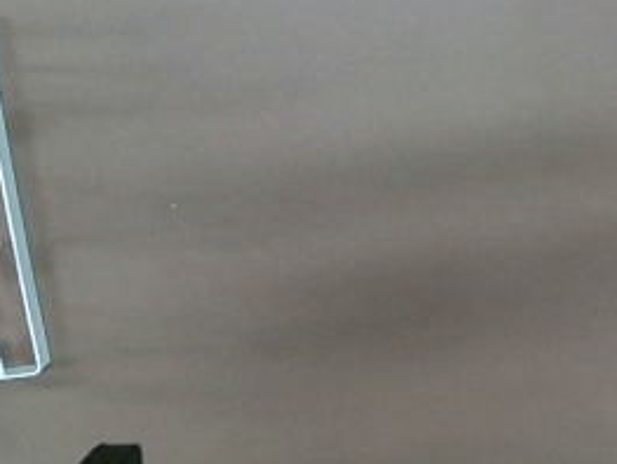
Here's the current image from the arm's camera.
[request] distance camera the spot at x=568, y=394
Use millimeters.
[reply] 578 millimeters
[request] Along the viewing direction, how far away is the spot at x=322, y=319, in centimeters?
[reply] 59 centimeters
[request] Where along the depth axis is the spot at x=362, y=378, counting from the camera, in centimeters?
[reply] 60 centimeters
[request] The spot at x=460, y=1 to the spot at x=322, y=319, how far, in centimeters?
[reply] 22 centimeters
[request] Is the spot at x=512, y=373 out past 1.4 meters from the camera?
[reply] No
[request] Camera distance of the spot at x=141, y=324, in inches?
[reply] 24 inches
